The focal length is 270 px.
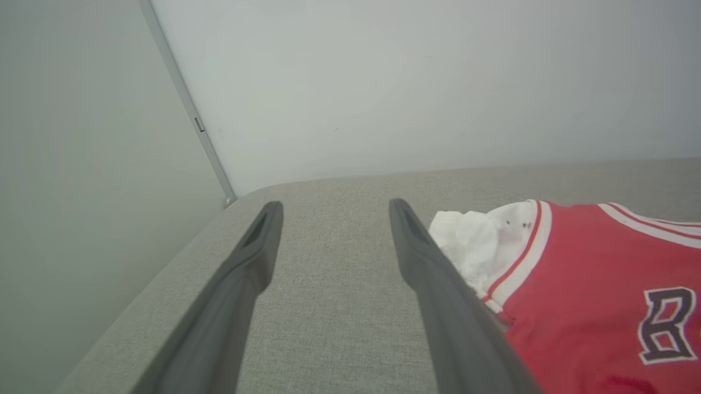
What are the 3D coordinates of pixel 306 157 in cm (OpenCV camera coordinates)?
(-10.9, -7.4, 67.3)

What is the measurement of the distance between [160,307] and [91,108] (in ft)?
1.29

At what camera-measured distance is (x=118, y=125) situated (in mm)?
486

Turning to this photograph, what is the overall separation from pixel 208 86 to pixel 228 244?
44.7 centimetres

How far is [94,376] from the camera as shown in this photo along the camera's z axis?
0.23 meters

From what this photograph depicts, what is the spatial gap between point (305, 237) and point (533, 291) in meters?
0.24

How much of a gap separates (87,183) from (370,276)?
50.8 centimetres

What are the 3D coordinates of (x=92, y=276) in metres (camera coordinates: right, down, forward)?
(-0.442, 0.154, 0.439)

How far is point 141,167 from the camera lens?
52.6 centimetres

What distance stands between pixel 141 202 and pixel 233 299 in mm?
601

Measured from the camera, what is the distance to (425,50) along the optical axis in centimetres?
50.7

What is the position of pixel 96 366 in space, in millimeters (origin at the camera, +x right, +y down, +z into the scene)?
(-242, 171, 237)

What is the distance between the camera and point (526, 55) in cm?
47.8

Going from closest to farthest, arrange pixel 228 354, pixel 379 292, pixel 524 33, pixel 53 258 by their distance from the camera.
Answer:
pixel 228 354
pixel 379 292
pixel 53 258
pixel 524 33

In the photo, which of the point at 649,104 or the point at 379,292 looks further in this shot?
the point at 649,104

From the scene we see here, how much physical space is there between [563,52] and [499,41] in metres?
0.11

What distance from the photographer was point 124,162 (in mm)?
497

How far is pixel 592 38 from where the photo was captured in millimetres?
443

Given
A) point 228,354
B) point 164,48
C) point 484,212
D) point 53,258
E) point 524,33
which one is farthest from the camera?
point 164,48

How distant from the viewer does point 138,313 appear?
0.29 meters

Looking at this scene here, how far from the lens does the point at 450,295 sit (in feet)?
0.22

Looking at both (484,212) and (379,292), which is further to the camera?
(484,212)

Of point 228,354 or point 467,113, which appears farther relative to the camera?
point 467,113
